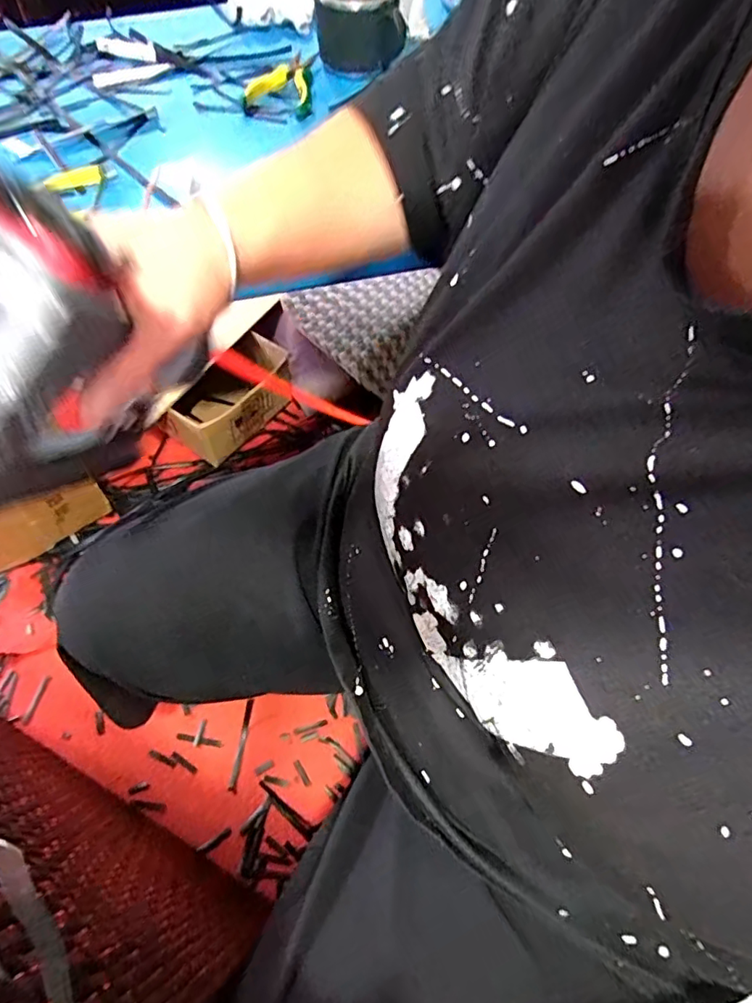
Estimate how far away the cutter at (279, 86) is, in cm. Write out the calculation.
Edge pixels: (243, 88), (312, 88)
Real size across the view: about 8.9 cm
Apparent size = 312 - 243 = 69 px
Focal length: about 540 px
Depth = focal length * real size / apparent size = 540 * 8.9 / 69 = 69.7 cm
